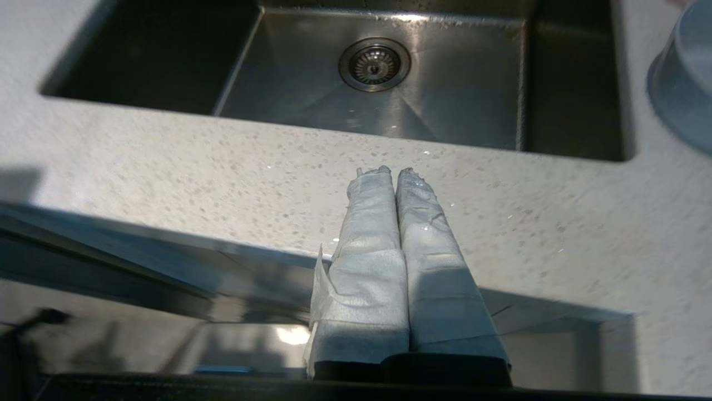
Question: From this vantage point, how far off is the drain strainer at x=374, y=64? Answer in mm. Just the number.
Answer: 617

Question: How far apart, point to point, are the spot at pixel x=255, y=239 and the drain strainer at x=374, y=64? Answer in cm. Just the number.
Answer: 46.3

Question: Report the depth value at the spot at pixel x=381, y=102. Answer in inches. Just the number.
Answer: 22.9

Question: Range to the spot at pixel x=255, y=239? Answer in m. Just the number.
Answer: 0.250

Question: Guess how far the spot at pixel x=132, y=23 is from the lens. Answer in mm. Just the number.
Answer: 432

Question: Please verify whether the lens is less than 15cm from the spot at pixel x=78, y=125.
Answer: Nope.

